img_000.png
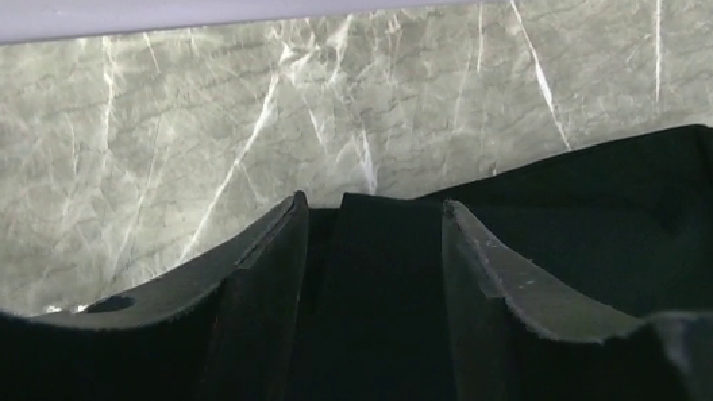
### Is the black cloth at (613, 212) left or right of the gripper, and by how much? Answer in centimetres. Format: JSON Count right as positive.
{"right_cm": 10.9}

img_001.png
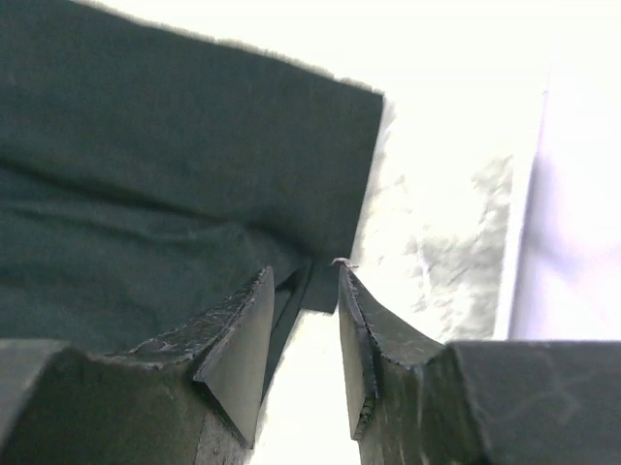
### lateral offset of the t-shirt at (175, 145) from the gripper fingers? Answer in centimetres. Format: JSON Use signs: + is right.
{"right_cm": -7.0}

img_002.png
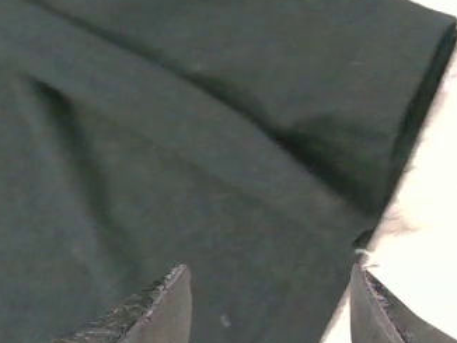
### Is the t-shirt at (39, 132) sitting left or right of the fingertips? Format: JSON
{"estimate": "left"}

